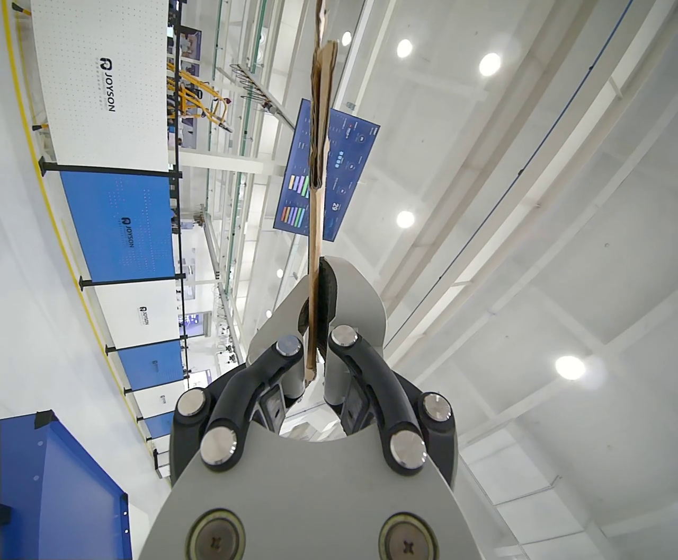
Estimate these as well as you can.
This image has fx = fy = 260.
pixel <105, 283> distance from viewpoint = 3.01 meters
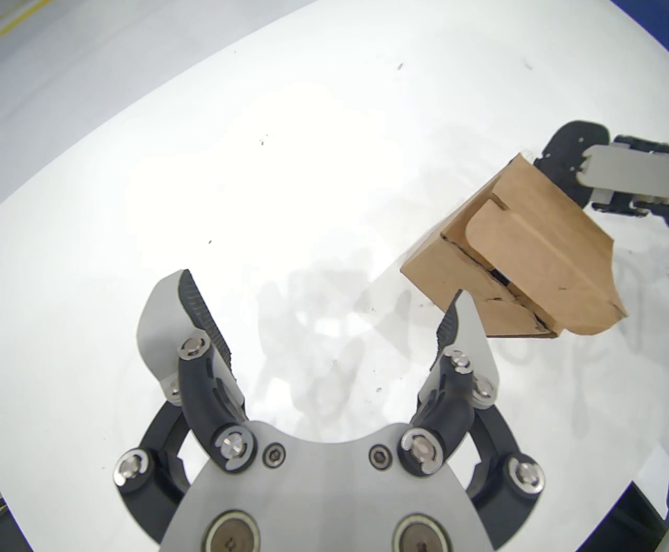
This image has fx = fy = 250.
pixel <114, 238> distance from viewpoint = 0.22 meters
